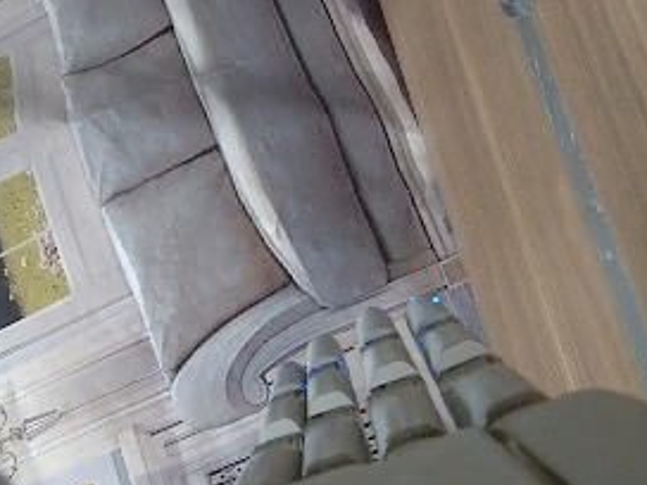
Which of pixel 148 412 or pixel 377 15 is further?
pixel 377 15

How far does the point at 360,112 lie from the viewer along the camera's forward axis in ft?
1.981

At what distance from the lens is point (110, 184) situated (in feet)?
1.889

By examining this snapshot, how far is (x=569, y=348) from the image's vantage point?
0.349 m

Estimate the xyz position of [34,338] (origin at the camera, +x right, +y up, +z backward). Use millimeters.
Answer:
(-326, -99, -549)

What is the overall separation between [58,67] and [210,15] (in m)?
0.197

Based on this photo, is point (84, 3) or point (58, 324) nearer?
point (58, 324)

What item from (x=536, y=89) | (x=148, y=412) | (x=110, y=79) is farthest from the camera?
(x=110, y=79)

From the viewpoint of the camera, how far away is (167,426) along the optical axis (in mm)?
518

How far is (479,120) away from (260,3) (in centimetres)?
35.8

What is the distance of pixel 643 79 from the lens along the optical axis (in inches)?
9.20

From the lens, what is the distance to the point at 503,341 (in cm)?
47.2

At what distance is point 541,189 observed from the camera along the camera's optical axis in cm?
34.2

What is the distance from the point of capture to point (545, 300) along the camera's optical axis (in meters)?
0.370

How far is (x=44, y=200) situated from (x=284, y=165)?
0.898 ft

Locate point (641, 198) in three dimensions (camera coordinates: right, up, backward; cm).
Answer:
(13.2, 1.4, -25.0)

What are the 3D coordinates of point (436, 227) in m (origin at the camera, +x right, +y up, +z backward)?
(0.111, 0.009, -0.566)

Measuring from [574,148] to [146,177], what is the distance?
426 mm

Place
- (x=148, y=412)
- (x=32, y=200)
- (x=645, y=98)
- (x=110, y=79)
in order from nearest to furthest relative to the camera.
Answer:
(x=645, y=98)
(x=148, y=412)
(x=32, y=200)
(x=110, y=79)

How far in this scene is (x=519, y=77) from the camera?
338 mm

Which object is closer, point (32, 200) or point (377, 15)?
point (32, 200)

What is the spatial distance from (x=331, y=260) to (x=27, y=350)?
35.2 cm

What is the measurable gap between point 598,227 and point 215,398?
37.6cm
